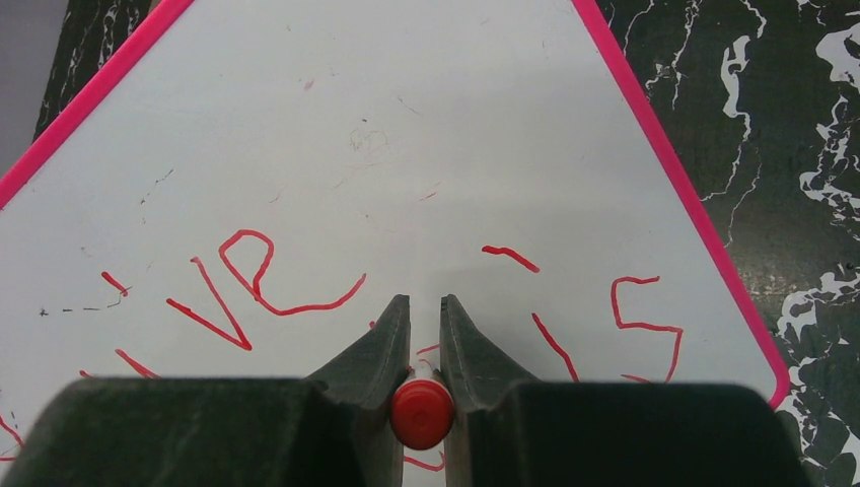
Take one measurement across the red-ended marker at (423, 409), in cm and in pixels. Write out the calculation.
True span ≈ 1.3 cm
Opposite edges: (400, 441), (442, 384)
Span in pixels = √((442 - 400)² + (441 - 384)²) = 71 px
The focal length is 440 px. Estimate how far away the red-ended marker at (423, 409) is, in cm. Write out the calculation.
Distance from the camera = focal length · true span / span in pixels = 440 · 1.3 / 71 = 8.1 cm
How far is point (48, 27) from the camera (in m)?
0.623
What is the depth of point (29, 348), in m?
0.188
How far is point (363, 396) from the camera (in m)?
0.068
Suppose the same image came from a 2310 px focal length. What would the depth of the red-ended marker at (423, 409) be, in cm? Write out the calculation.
Distance from the camera = focal length · true span / span in pixels = 2310 · 1.3 / 71 = 42.3 cm
